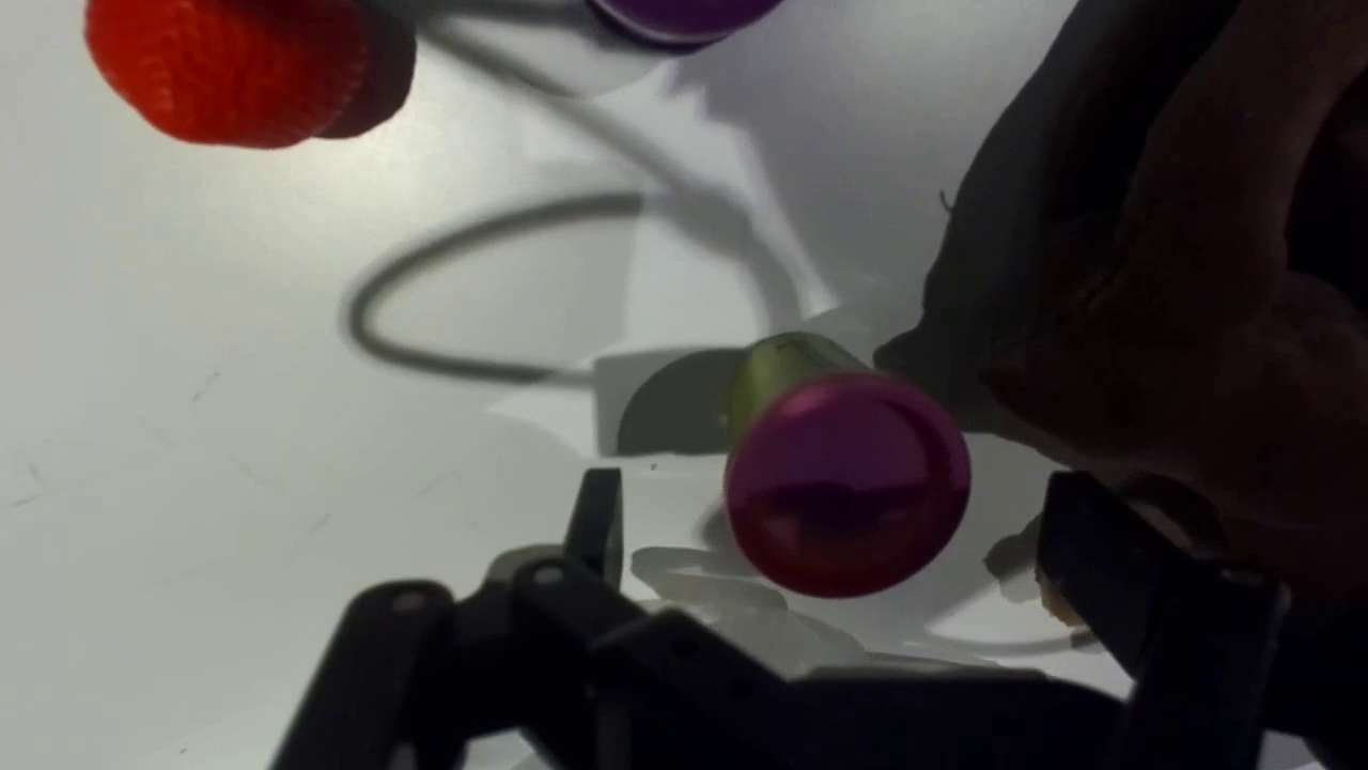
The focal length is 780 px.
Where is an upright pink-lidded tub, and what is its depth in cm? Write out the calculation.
Location: (850, 493)
Opposite edges: (776, 584), (885, 374)
Span in pixels = √((885 − 776)² + (584 − 374)²) = 237 px
Actual span ≈ 5.1 cm
Distance = focal length × actual span / span in pixels = 780 × 5.1 / 237 = 16.8 cm
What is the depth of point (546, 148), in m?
0.186
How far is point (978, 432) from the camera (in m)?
0.222
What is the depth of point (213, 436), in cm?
20.4
